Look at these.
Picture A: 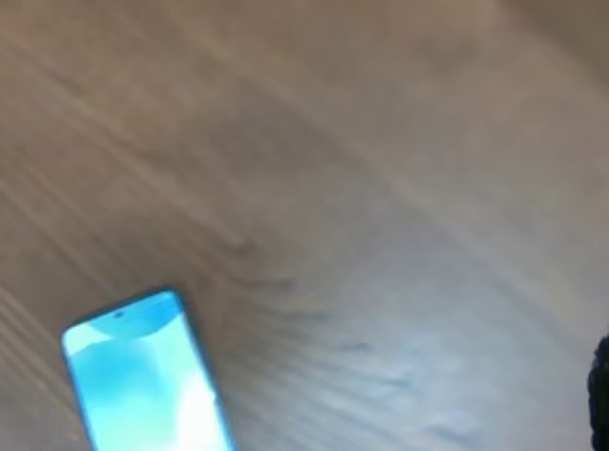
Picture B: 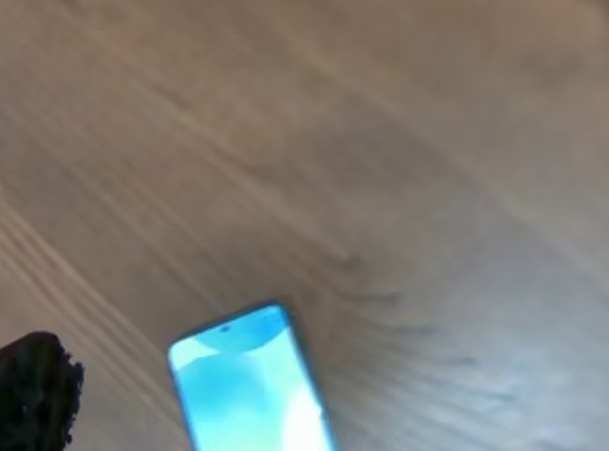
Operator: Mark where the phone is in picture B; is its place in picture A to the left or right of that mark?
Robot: Left.
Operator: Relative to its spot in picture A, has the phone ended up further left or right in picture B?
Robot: Right.
